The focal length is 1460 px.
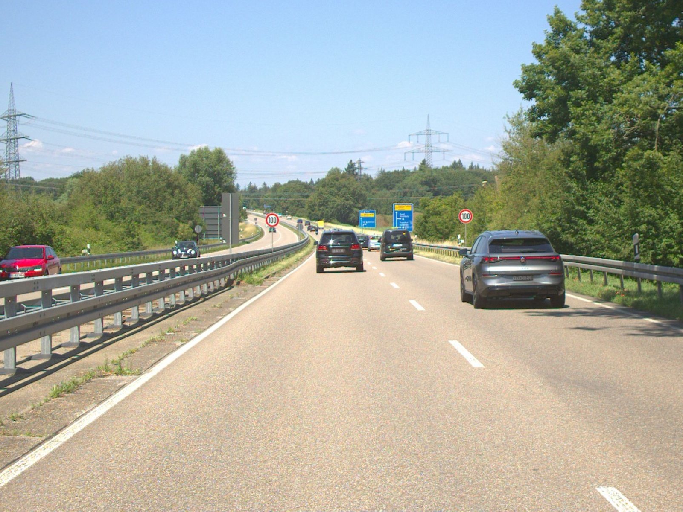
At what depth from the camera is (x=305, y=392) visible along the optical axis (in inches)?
551

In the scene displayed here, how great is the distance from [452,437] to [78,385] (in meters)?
4.65

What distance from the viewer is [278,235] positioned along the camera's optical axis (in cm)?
7761

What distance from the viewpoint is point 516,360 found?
685 inches

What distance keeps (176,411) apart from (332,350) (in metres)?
6.49

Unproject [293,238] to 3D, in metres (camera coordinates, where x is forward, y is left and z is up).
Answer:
(77.81, 2.56, 0.93)

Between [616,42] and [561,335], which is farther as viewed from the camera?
[616,42]

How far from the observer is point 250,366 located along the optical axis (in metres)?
16.8

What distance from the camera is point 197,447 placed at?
1047 centimetres

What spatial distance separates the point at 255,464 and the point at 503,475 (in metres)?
1.69

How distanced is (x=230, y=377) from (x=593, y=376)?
3.84 m

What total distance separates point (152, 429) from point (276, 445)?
1.43m

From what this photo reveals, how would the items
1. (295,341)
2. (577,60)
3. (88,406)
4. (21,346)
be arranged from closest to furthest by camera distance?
(88,406), (21,346), (295,341), (577,60)

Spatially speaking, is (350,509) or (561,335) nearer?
(350,509)

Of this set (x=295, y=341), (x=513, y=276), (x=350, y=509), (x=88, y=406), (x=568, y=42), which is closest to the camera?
(x=350, y=509)

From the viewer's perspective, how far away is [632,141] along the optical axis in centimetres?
5384

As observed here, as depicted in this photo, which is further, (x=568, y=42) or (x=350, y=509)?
(x=568, y=42)

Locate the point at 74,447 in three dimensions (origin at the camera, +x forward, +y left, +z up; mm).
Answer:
(10463, 1907, -1361)

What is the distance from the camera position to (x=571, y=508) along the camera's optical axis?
26.7 ft

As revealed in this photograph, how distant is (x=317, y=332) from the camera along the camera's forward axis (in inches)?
888

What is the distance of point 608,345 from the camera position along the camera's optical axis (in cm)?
1950

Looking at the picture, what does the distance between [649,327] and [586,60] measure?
96.5ft

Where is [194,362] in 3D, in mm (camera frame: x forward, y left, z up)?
(17418, 1748, -1254)
